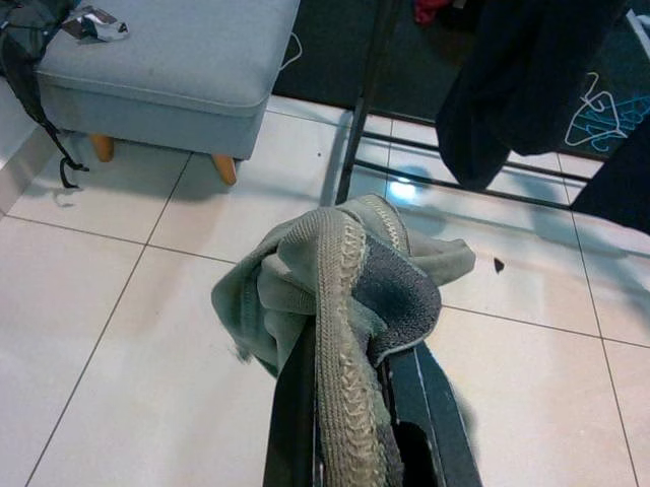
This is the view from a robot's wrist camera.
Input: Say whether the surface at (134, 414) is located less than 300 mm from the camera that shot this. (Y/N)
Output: N.
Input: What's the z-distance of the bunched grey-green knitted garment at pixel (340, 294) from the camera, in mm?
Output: ~76 mm.
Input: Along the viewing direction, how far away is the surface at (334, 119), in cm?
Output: ~119.3 cm.
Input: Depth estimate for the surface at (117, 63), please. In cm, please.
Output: ~71.6 cm.
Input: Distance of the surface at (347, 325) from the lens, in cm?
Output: ~7.3 cm.
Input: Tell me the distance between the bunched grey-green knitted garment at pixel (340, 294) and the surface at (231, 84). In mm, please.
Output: ~739 mm.
